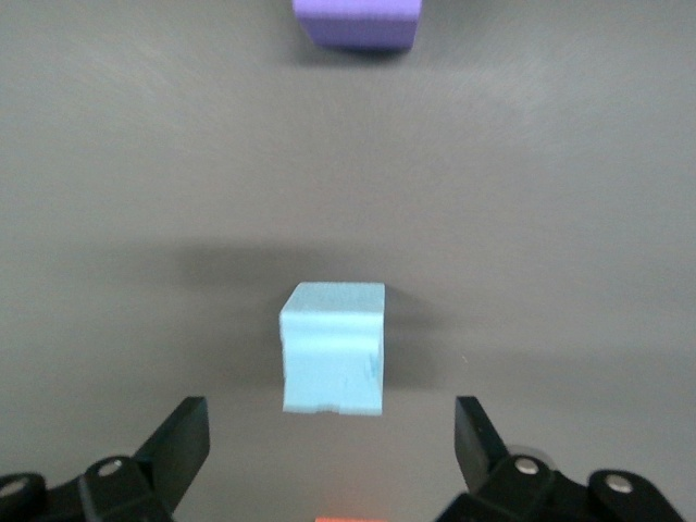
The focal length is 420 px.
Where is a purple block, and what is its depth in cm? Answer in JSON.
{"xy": [358, 24], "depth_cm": 21.7}
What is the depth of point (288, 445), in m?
0.327
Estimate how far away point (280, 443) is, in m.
0.327
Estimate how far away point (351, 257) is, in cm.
28.8
